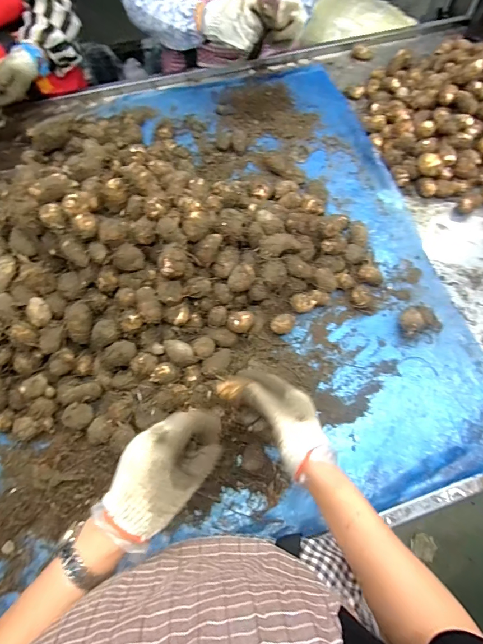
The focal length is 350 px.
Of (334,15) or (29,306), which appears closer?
(29,306)

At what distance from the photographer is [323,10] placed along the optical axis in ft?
3.901

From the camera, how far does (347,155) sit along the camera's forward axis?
0.799 m

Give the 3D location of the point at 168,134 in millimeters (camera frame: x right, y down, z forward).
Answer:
(-170, -437, 808)

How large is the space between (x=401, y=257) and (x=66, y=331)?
626 mm

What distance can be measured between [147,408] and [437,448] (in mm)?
449

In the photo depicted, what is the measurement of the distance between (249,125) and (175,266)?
0.523 meters

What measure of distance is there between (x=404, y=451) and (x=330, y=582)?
0.755 feet

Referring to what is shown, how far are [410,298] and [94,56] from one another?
1441 millimetres

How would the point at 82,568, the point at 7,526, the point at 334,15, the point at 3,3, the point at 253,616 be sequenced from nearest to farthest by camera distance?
1. the point at 253,616
2. the point at 82,568
3. the point at 7,526
4. the point at 3,3
5. the point at 334,15

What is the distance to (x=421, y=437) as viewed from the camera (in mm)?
544

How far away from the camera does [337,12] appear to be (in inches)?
46.28

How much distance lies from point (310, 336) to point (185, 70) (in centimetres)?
76.7

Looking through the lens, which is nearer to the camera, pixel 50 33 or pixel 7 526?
pixel 7 526

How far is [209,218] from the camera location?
550 millimetres

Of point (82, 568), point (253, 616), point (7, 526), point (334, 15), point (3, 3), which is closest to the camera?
point (253, 616)

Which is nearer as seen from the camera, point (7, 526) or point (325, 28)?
point (7, 526)

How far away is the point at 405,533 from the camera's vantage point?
114.8 centimetres

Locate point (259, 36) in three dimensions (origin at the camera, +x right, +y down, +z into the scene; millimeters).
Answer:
(35, -572, 695)

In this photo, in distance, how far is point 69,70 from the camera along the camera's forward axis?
0.844 metres

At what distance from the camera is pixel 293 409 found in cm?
41.8

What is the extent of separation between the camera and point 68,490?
1.668 feet

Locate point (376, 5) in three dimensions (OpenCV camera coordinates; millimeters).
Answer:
(447, -1052, 1152)
